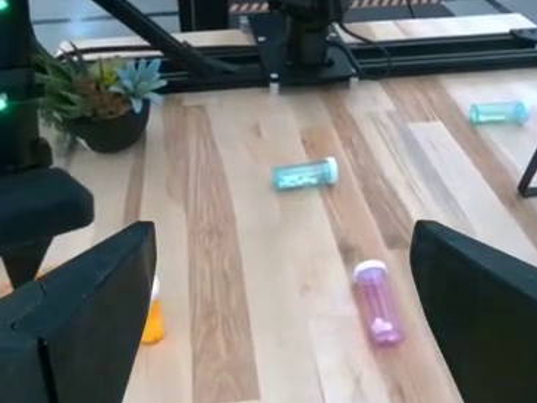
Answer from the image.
Would at least one of these be false in the camera view: 'the pink bottle seen at [370, 274] is left of the gripper', 'the gripper is right of the pink bottle seen at [370, 274]'?
yes
Asked to hand over the right-hand one of the two as seen in the picture, which would you give, the orange bottle seen at [157, 336] or the pink bottle seen at [370, 274]?
the pink bottle
I want to add a text label beside the orange bottle seen at [157, 336] on its side away from the gripper. Should it go to the right or left of the orange bottle seen at [157, 336]?
left
